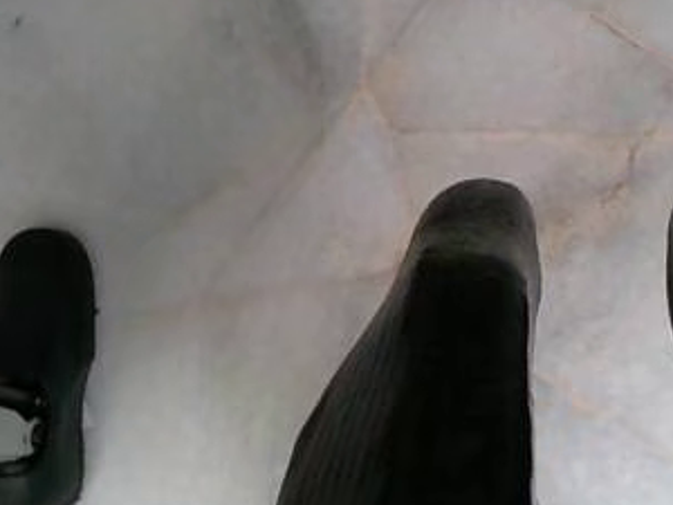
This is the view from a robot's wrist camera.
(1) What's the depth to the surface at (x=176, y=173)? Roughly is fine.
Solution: about 67 centimetres
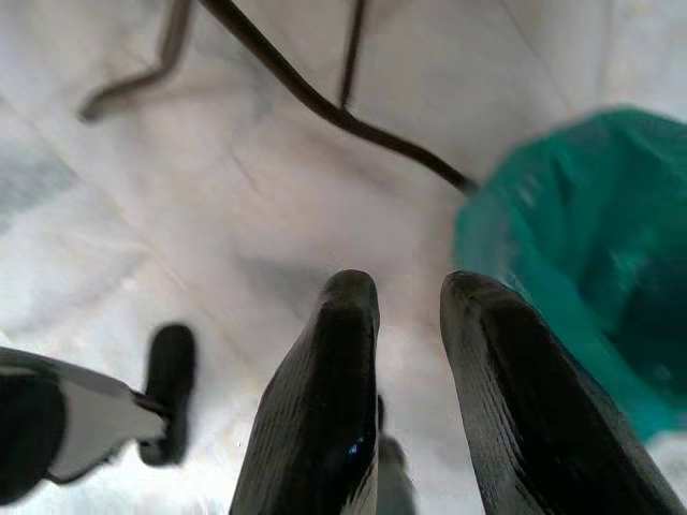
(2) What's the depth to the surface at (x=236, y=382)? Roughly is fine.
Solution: about 62 centimetres
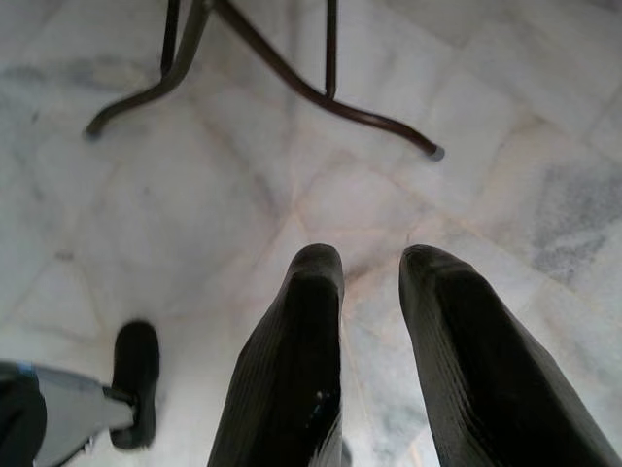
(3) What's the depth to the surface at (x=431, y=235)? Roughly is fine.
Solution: about 67 centimetres
